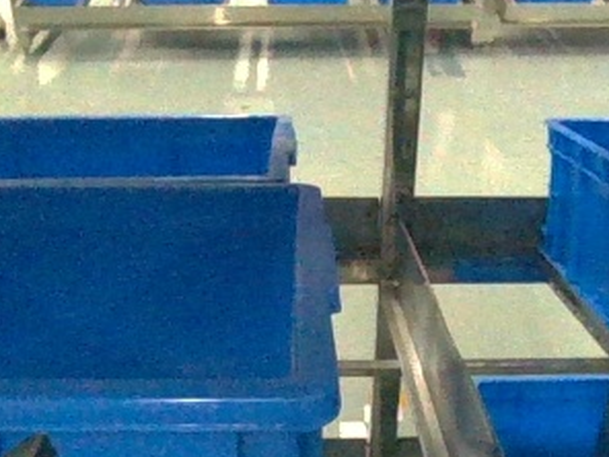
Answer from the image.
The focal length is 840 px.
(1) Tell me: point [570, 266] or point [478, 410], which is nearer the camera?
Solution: point [478, 410]
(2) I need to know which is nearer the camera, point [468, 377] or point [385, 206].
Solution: point [468, 377]
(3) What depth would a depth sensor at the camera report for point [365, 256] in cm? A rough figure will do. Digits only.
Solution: 100
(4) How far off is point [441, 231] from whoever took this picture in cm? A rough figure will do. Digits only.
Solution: 100
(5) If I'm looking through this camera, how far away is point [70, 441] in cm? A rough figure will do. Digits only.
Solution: 33
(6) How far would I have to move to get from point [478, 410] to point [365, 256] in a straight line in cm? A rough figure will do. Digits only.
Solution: 44
